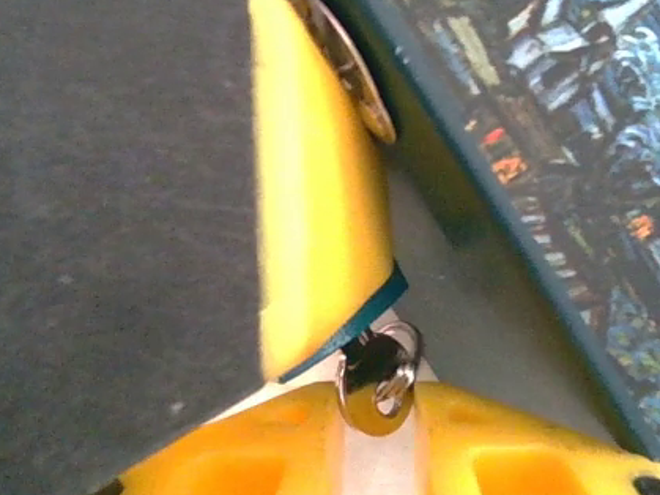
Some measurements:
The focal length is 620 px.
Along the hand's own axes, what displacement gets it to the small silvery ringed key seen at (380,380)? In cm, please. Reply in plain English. The TCP reaches the small silvery ringed key seen at (380,380) after a tool-frame translation of 0.0 centimeters to the left, 0.7 centimeters up and 0.1 centimeters back.
